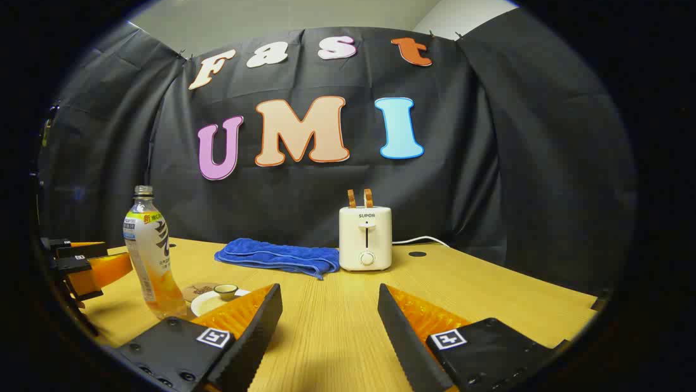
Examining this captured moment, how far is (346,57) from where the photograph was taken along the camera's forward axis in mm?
878

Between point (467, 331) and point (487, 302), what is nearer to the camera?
point (467, 331)

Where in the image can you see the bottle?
(151,251)

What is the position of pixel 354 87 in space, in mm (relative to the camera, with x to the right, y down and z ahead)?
(35, -566, 824)

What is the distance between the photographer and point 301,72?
33.25 inches

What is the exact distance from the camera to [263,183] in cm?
75.7

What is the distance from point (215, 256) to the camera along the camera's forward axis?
0.469m

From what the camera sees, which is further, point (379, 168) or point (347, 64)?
point (347, 64)

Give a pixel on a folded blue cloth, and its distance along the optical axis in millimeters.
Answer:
(276,256), 463 millimeters

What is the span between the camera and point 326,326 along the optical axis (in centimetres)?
21.8

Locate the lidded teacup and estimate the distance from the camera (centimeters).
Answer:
(223, 297), 15.0 centimeters

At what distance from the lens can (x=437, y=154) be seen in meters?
0.692

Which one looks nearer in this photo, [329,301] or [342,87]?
[329,301]

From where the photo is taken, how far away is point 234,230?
2.401 feet

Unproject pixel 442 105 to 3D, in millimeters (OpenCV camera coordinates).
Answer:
(413, -445, 737)

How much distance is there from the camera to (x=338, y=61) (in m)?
0.869

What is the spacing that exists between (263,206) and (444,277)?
680 mm

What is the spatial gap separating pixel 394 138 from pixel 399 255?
492 mm

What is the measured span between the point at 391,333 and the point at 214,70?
1.530m

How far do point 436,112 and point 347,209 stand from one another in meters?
0.641

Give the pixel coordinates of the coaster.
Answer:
(197, 292)

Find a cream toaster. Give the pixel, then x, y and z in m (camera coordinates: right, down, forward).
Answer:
(365, 237), at (0.039, 0.104, 0.438)
